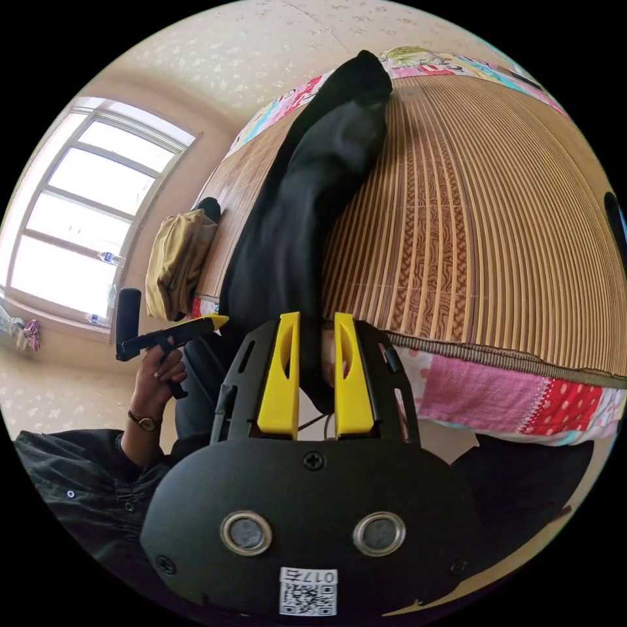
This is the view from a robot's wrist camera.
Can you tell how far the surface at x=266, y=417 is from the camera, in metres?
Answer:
0.062 m
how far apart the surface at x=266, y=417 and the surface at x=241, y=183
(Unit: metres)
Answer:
0.653 m
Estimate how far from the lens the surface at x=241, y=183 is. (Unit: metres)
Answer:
0.461 m
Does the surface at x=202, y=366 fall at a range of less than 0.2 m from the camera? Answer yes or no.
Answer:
no
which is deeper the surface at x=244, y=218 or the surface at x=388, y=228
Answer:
the surface at x=244, y=218
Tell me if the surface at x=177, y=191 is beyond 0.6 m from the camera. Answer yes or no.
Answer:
yes
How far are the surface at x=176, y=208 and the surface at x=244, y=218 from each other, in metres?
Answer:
1.363 m
